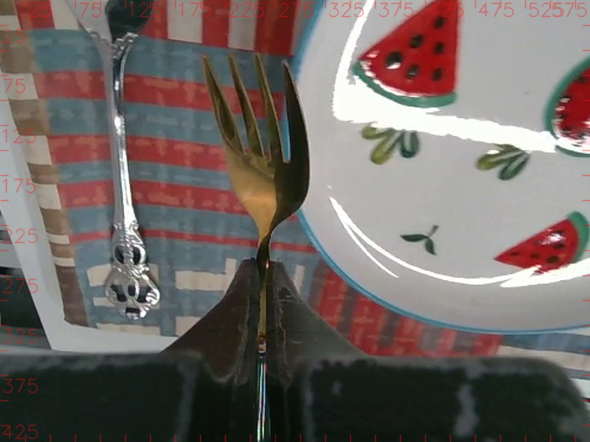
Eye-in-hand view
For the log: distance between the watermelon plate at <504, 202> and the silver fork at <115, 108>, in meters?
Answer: Best guess: 0.149 meters.
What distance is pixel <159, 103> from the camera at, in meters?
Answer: 0.159 meters.
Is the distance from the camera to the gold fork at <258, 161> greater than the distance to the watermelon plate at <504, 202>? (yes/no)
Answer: no
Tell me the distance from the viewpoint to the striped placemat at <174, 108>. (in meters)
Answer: Looks like 0.160 meters.
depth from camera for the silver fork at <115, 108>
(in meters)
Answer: Estimated at 0.157 meters.
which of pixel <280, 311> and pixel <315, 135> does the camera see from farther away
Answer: That's pixel <315, 135>.
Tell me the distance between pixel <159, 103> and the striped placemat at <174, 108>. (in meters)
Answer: 0.006 meters
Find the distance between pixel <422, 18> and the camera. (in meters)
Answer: The depth is 0.132 meters.
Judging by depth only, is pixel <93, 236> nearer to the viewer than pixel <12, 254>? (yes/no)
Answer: yes
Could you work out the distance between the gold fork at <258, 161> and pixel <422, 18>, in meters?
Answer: That's roughly 0.063 meters.
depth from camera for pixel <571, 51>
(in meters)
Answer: 0.141 meters or so.
